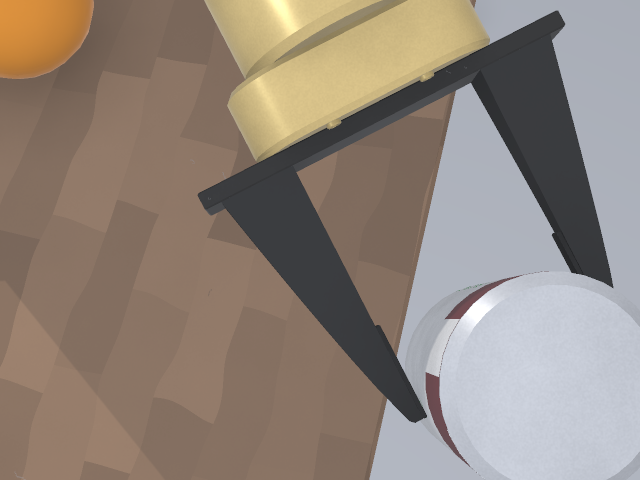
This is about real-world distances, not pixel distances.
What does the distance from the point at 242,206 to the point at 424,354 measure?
0.251 feet

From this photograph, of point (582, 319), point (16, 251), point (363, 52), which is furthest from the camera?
point (16, 251)

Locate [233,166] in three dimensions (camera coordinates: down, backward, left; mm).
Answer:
(-33, -535, 39)

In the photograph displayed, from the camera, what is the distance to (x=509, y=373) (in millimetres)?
336

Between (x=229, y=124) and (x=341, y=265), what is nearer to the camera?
(x=341, y=265)

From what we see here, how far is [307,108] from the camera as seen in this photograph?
0.380 metres

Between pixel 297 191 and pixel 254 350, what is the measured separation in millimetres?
129

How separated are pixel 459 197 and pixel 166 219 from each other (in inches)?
34.09

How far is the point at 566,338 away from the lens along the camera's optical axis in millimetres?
337

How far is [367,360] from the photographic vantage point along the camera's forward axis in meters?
0.392

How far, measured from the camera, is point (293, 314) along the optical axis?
50.8 centimetres

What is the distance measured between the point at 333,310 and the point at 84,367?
0.149 meters

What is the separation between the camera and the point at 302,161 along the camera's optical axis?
392 millimetres

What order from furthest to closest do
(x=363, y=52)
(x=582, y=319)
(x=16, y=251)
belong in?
1. (x=16, y=251)
2. (x=363, y=52)
3. (x=582, y=319)

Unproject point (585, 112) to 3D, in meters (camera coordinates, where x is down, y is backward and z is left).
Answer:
(-0.150, -1.408, -0.313)

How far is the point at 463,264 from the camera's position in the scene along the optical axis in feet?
4.350

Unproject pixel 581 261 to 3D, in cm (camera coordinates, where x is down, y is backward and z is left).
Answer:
(0.7, -39.5, -8.7)

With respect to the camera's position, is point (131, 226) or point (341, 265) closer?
point (341, 265)

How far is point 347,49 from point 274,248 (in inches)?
2.70

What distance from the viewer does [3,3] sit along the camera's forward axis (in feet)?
1.628

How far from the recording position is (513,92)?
0.394m

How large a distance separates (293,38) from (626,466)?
0.163 meters
